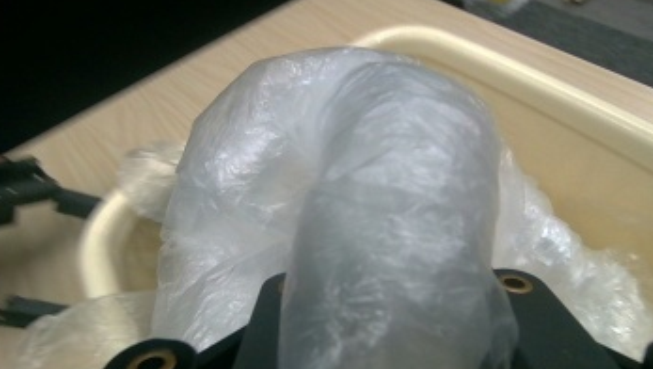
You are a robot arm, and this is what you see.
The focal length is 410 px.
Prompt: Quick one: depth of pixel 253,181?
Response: 11.1 cm

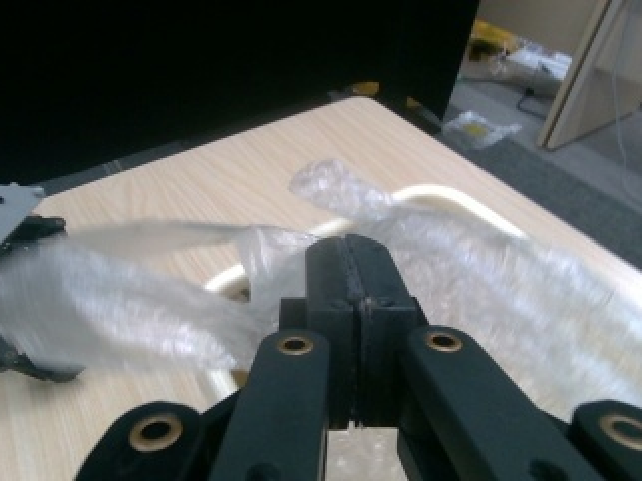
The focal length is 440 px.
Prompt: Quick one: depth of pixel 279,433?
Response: 5.2 cm

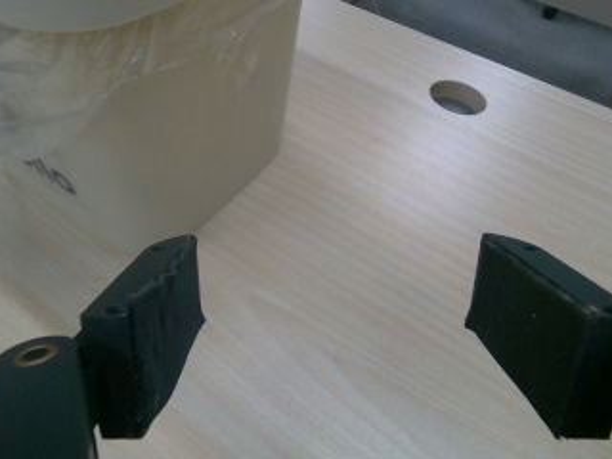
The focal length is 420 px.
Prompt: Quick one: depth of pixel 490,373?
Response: 21.3 cm

